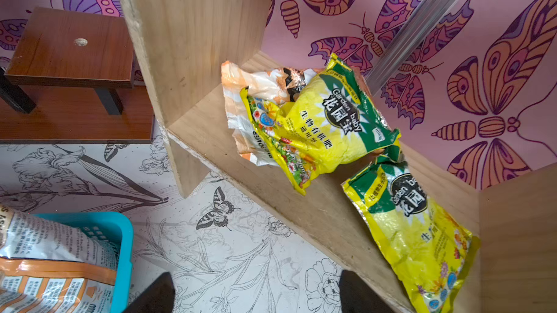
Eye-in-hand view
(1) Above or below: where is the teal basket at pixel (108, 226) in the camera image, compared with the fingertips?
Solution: Above.
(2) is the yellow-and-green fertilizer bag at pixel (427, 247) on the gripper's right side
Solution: Yes.
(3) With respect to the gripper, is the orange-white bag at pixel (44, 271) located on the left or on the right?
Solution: left
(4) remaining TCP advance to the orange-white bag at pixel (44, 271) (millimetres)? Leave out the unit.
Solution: 69
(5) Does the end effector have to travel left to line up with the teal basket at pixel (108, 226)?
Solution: Yes.
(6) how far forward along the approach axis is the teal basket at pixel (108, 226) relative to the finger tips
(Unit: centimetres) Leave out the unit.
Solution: 15.3
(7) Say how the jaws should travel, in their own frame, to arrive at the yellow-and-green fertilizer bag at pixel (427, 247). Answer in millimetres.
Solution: right: 149, down: 53, forward: 73
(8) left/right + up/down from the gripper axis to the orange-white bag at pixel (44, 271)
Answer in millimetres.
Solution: left: 204, down: 82
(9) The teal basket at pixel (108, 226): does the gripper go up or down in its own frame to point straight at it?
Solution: down
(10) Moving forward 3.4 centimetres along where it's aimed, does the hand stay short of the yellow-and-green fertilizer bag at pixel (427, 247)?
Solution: Yes.
